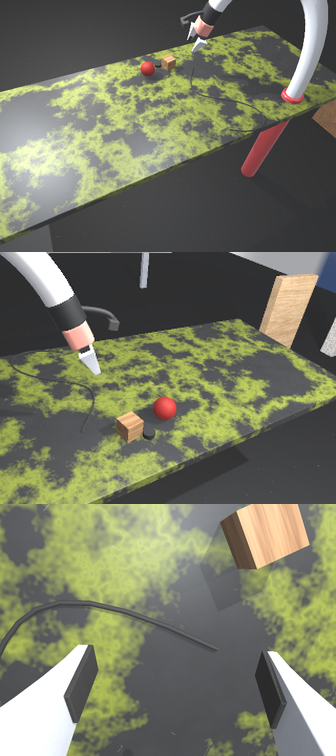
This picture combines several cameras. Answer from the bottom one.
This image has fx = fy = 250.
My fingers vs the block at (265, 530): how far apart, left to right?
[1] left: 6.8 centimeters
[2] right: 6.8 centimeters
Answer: 2
